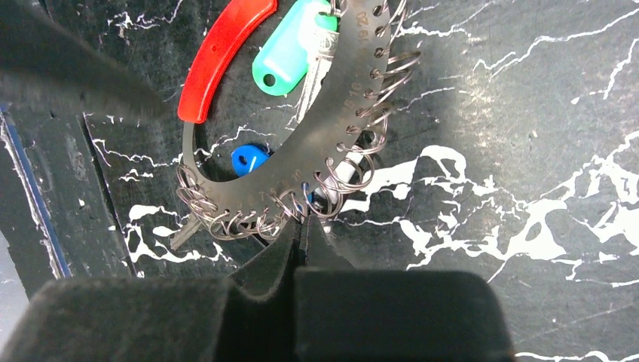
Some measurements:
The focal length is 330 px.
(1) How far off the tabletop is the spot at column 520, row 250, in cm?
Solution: 0.0
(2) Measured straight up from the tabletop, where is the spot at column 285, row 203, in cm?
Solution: 1.9
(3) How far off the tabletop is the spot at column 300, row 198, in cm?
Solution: 1.9
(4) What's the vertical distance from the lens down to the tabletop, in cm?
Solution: 15.4
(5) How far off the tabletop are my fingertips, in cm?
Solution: 2.3
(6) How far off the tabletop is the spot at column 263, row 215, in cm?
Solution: 1.8
